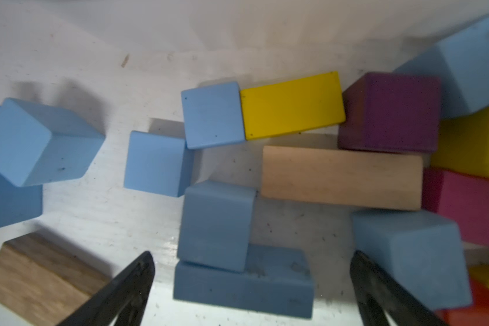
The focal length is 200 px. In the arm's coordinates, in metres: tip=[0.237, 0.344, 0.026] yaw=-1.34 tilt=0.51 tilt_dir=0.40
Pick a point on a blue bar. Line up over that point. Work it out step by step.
Blue bar: at (243, 288)
Going straight down, the gripper lands at: (253, 261)
Offset right in the picture ~ -0.002 m
Offset up in the picture ~ -0.006 m
Picture right, in the arm's axes = (cos(yaw), sin(yaw)) = (cos(-1.34), sin(-1.34)) = (0.229, -0.973)
Picture up, in the arm's axes = (-sin(yaw), cos(yaw)) = (0.973, 0.229)
Move = offset right * picture right + offset up * picture up = -0.002 * (0.229, -0.973) + (-0.006) * (0.973, 0.229) = (-0.006, 0.001) m
Target = tip + move = (0.237, 0.344) + (-0.006, 0.001) = (0.231, 0.345) m
Distance to move = sqrt((-0.006)**2 + 0.001**2) = 0.006 m
Lined up before the move (within 0.02 m)? 0.006 < 0.02, so yes
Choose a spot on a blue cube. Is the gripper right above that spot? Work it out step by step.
Blue cube: at (216, 225)
Going straight down, the gripper lands at: (253, 261)
Offset right in the picture ~ -0.015 m
Offset up in the picture ~ 0.021 m
Picture right, in the arm's axes = (cos(yaw), sin(yaw)) = (cos(-1.34), sin(-1.34)) = (0.229, -0.973)
Picture up, in the arm's axes = (-sin(yaw), cos(yaw)) = (0.973, 0.229)
Move = offset right * picture right + offset up * picture up = -0.015 * (0.229, -0.973) + 0.021 * (0.973, 0.229) = (0.017, 0.019) m
Target = tip + move = (0.237, 0.344) + (0.017, 0.019) = (0.254, 0.363) m
Distance to move = sqrt(0.017**2 + 0.019**2) = 0.025 m
Lined up (within 0.02 m)? 0.025 >= 0.02, so no
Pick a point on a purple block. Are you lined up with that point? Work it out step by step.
Purple block: at (389, 112)
Going straight down, the gripper lands at: (253, 261)
Offset right in the picture ~ 0.056 m
Offset up in the picture ~ 0.065 m
Picture right, in the arm's axes = (cos(yaw), sin(yaw)) = (cos(-1.34), sin(-1.34)) = (0.229, -0.973)
Picture up, in the arm's axes = (-sin(yaw), cos(yaw)) = (0.973, 0.229)
Move = offset right * picture right + offset up * picture up = 0.056 * (0.229, -0.973) + 0.065 * (0.973, 0.229) = (0.076, -0.040) m
Target = tip + move = (0.237, 0.344) + (0.076, -0.040) = (0.313, 0.304) m
Distance to move = sqrt(0.076**2 + (-0.040)**2) = 0.086 m
Lined up (within 0.02 m)? 0.086 >= 0.02, so no
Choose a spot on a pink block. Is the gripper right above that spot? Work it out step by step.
Pink block: at (482, 213)
Going straight down, the gripper lands at: (253, 261)
Offset right in the picture ~ 0.103 m
Offset up in the picture ~ 0.025 m
Picture right, in the arm's axes = (cos(yaw), sin(yaw)) = (cos(-1.34), sin(-1.34)) = (0.229, -0.973)
Picture up, in the arm's axes = (-sin(yaw), cos(yaw)) = (0.973, 0.229)
Move = offset right * picture right + offset up * picture up = 0.103 * (0.229, -0.973) + 0.025 * (0.973, 0.229) = (0.048, -0.094) m
Target = tip + move = (0.237, 0.344) + (0.048, -0.094) = (0.285, 0.250) m
Distance to move = sqrt(0.048**2 + (-0.094)**2) = 0.106 m
Lined up (within 0.02 m)? 0.106 >= 0.02, so no
